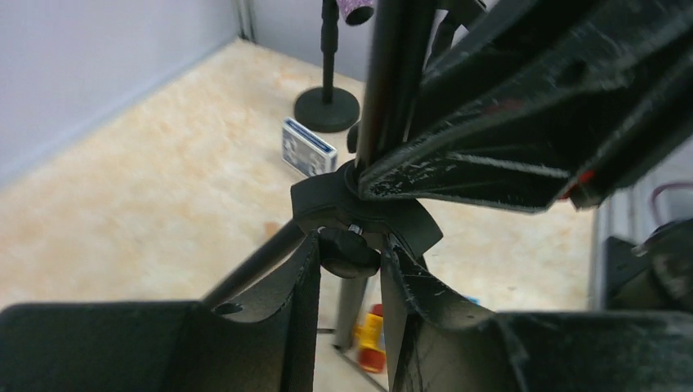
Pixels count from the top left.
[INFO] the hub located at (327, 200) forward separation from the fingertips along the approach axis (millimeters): 15
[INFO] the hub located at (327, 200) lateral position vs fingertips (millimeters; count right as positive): -11
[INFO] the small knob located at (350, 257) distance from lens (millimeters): 139
